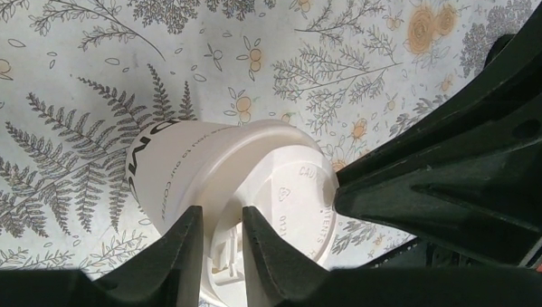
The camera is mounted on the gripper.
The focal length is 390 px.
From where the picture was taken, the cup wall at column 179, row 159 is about 7.3 inches away.
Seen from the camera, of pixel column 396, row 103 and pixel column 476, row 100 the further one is pixel column 396, row 103.
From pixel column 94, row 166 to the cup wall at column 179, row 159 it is 3.2 inches.
